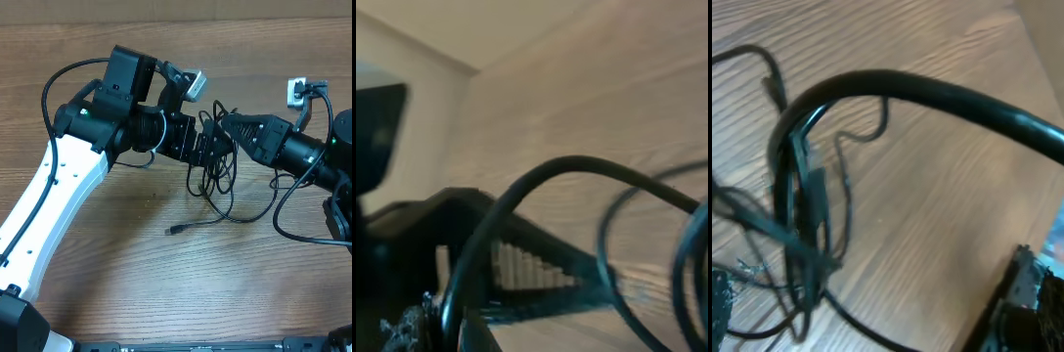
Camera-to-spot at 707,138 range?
43.7 centimetres
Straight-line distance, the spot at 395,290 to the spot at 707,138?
35.4 centimetres
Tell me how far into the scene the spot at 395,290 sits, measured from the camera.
16.4 centimetres
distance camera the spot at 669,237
43.3 centimetres
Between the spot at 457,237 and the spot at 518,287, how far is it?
3.5 centimetres
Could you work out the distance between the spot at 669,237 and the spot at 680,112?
12.9 centimetres
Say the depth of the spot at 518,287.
20.0 centimetres
